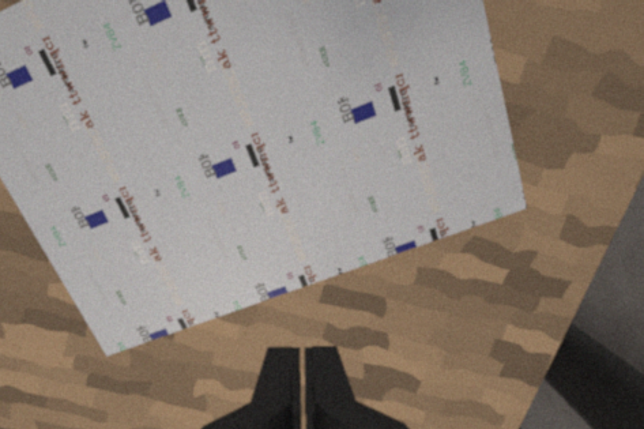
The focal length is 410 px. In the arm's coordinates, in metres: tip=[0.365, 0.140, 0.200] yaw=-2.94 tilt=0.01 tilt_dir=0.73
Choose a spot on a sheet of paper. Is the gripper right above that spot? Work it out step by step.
Sheet of paper: pixel (233, 143)
Where the gripper would land: (301, 232)
Error right in the picture ≈ -0.040 m
Error up in the picture ≈ 0.055 m
Picture right, in the arm's axes = (cos(yaw), sin(yaw)) = (cos(-2.94), sin(-2.94)) = (-0.980, -0.200)
Picture up, in the arm's axes = (-sin(yaw), cos(yaw)) = (0.200, -0.980)
Move = error right * picture right + error up * picture up = -0.040 * (-0.980, -0.200) + 0.055 * (0.200, -0.980) = (0.050, -0.046) m
Target = tip + move = (0.365, 0.140) + (0.050, -0.046) = (0.415, 0.094) m
Length of the move = sqrt(0.050^2 + (-0.046)^2) = 0.068 m
Lined up (within 0.02 m)? 0.068 >= 0.02, so no
